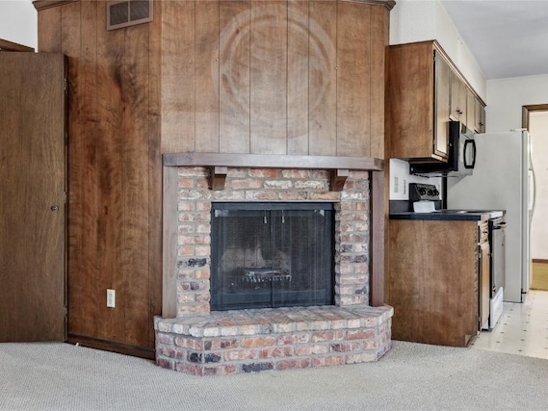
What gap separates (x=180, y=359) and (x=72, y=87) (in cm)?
194

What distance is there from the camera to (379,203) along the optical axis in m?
3.51

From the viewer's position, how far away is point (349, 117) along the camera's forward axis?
3.38 metres

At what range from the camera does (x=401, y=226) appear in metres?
3.67

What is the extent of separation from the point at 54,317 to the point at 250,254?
4.65 ft

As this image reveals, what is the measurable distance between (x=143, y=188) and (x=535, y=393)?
2.43 metres

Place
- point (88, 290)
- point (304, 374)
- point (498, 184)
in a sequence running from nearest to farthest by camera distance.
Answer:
point (304, 374)
point (88, 290)
point (498, 184)

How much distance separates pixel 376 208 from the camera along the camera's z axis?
3.50m

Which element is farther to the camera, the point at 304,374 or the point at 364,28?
the point at 364,28

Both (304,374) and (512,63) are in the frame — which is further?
(512,63)

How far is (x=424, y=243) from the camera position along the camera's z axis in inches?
142

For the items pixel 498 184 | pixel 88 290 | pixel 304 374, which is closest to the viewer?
pixel 304 374

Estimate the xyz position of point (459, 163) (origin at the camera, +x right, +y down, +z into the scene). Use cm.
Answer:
(158, -36, 442)

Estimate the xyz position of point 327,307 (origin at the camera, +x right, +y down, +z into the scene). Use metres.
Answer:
(0.35, 0.67, 3.40)

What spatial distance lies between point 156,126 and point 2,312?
171cm

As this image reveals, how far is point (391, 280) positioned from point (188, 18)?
7.26ft

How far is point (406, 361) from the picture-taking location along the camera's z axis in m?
3.14

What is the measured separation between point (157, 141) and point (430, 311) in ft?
7.05

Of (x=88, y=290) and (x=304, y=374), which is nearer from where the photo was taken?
(x=304, y=374)

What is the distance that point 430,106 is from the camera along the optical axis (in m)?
3.63

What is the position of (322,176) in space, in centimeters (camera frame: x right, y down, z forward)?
(31, -19, 339)

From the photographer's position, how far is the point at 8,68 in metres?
3.52

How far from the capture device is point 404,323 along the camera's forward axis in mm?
3660
